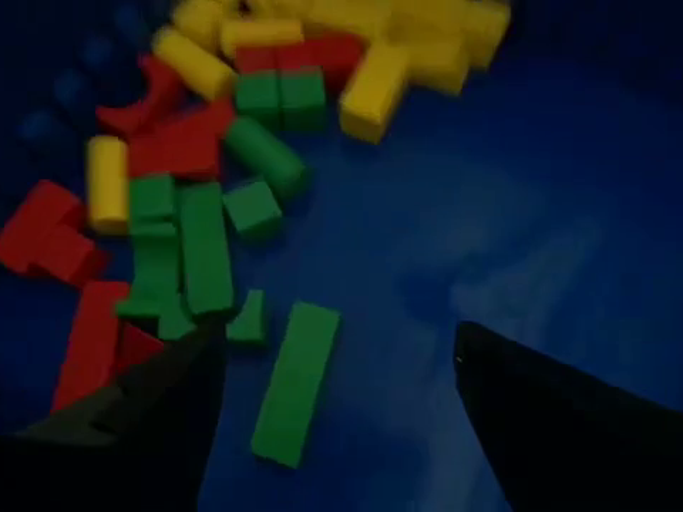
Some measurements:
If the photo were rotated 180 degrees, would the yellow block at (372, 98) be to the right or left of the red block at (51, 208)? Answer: left
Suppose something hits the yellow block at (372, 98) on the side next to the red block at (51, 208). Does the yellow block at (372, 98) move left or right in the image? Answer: right
